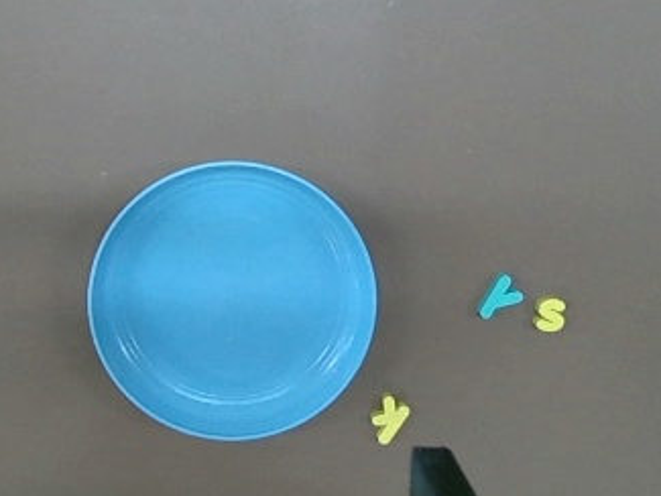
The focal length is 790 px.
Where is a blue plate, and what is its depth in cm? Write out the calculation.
Position in the image: (230, 285)
Opposite edges: (88, 301), (375, 301)
Size in pixels = 375 - 88 = 287 px
Actual size: about 19.6 cm
Distance from the camera = focal length * actual size / size in pixels = 790 * 19.6 / 287 = 54.0 cm
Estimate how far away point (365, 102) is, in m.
0.546
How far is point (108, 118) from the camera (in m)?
0.547
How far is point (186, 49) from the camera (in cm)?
54.1
